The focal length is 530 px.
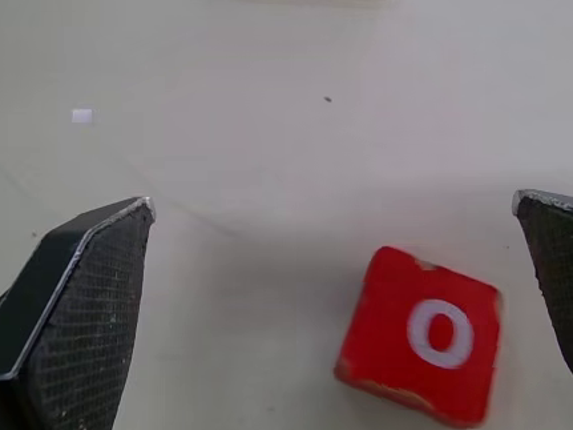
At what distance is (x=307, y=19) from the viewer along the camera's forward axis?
0.529 ft

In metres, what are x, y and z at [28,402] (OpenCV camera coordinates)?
(-0.028, 0.020, 0.058)

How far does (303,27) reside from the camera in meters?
0.16

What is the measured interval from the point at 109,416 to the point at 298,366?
1.82 inches

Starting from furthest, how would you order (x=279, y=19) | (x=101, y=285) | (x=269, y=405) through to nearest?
(x=279, y=19)
(x=269, y=405)
(x=101, y=285)

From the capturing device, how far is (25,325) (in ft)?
0.20

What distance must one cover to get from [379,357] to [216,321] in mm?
36

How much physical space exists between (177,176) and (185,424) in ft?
0.20

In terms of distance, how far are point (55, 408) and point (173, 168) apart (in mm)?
82

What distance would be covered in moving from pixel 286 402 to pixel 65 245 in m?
0.06

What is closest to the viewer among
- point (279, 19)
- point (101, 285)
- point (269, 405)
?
point (101, 285)

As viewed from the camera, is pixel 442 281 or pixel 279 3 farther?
pixel 279 3

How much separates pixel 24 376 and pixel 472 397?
8.5 cm

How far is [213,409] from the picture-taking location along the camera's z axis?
0.356ft

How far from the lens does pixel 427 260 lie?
0.13 metres

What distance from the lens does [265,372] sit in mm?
112

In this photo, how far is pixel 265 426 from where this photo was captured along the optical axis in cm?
10.8

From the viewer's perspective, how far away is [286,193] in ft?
0.43

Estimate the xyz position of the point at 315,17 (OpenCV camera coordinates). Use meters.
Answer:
(0.009, -0.062, 0.161)

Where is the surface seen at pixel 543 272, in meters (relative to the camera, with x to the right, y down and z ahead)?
(0.046, 0.010, 0.094)

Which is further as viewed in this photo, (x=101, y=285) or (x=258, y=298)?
(x=258, y=298)

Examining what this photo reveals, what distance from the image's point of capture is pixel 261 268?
123mm

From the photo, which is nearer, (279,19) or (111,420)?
(111,420)
